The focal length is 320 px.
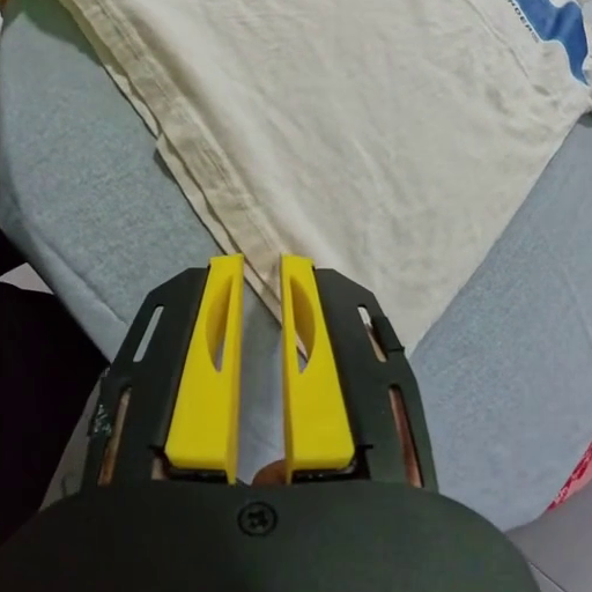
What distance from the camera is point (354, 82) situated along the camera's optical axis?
0.315 meters

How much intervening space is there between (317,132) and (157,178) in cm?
17.0

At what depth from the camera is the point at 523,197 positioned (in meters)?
0.381

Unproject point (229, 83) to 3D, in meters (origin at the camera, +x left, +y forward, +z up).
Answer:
(0.065, 0.285, 0.220)

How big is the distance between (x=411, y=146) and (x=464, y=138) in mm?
88

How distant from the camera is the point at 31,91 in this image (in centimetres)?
23.8

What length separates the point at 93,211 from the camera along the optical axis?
0.273 metres

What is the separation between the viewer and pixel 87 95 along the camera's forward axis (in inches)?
10.06

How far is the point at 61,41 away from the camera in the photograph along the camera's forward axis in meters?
0.238

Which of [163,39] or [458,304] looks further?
[458,304]

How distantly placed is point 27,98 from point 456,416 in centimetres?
64.4

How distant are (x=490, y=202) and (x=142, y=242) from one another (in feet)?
1.358

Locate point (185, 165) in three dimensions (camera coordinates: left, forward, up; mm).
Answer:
(106, 285, 126)

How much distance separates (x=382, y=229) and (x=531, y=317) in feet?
0.898

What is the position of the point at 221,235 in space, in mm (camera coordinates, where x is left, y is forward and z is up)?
(71, 299, 58)

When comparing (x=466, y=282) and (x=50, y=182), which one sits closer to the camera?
(x=50, y=182)

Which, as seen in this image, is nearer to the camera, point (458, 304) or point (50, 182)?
point (50, 182)

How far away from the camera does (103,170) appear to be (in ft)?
0.888

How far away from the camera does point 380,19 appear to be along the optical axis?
12.46 inches

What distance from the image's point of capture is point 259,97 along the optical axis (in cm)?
29.3

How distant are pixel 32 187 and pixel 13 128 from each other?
0.081 meters
